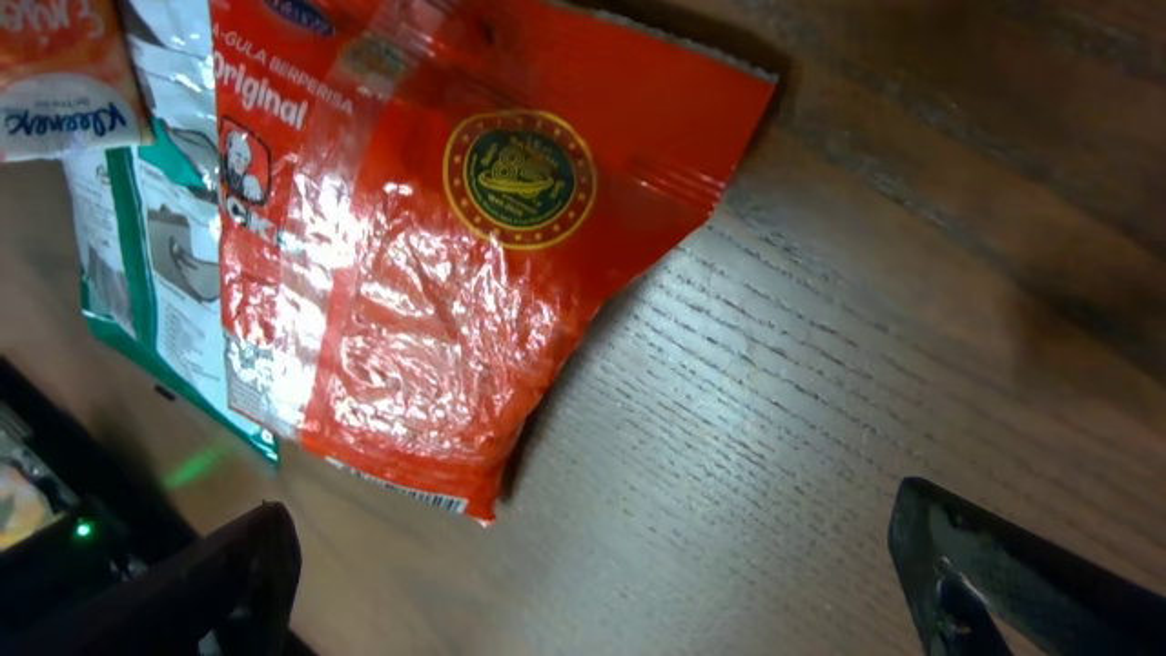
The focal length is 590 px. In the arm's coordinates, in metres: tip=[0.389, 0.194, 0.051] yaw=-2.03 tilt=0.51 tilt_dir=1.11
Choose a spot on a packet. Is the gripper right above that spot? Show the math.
Packet: pixel (476, 170)
Where the gripper would land: (704, 375)
Gap right in the picture ≈ -0.036 m
Gap up in the picture ≈ 0.051 m
Picture right, in the arm's axes = (cos(yaw), sin(yaw)) = (cos(-2.03), sin(-2.03)) = (-0.443, -0.896)
Picture up, in the arm's axes = (-sin(yaw), cos(yaw)) = (0.896, -0.443)
Move = gap right · picture right + gap up · picture up = -0.036 · (-0.443, -0.896) + 0.051 · (0.896, -0.443) = (0.062, 0.010) m
Target = tip + move = (0.389, 0.194) + (0.062, 0.010) = (0.451, 0.204) m
Length of the move = √(0.062² + 0.010²) = 0.063 m
Lined up (within 0.02 m)? 0.063 ≥ 0.02, so no
